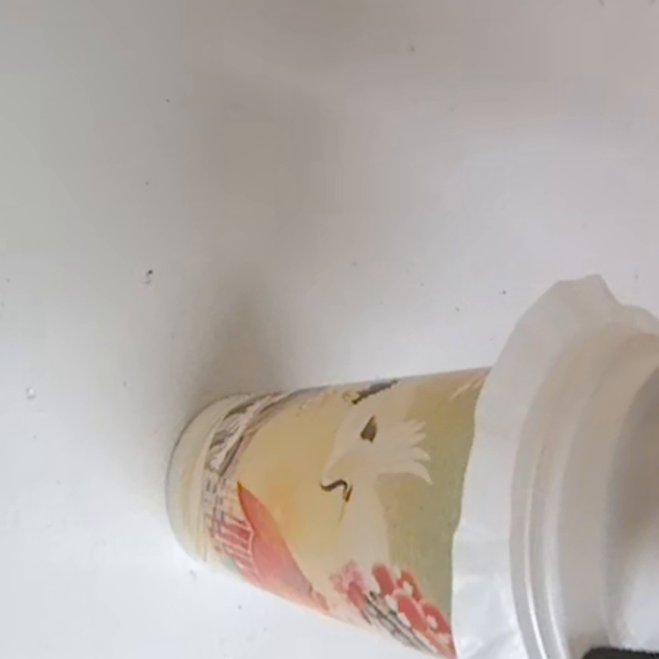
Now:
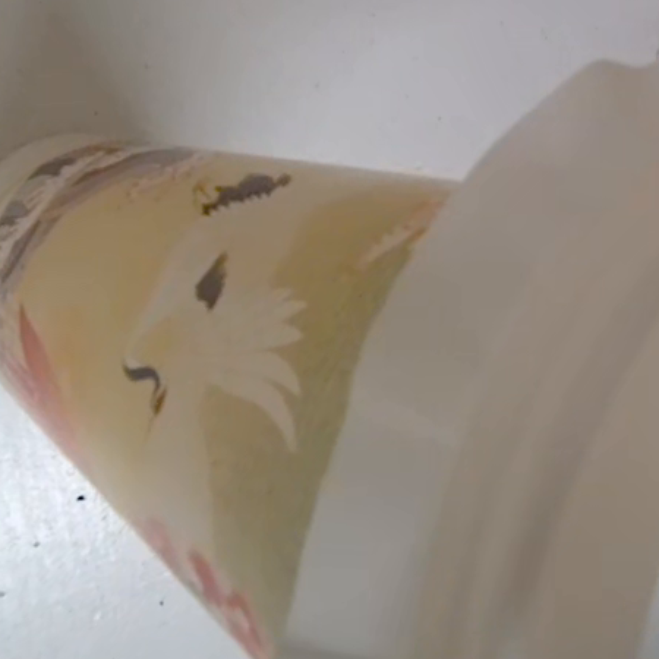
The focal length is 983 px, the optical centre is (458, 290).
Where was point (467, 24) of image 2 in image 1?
[470, 339]
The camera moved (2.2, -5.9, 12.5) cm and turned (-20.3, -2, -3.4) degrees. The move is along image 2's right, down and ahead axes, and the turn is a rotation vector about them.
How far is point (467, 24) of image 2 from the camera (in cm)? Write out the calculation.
Match in image 1: (470, 339)
Lens distortion: small, but non-square pixels can throw off triangulation
Depth by eye: about 30.2 cm
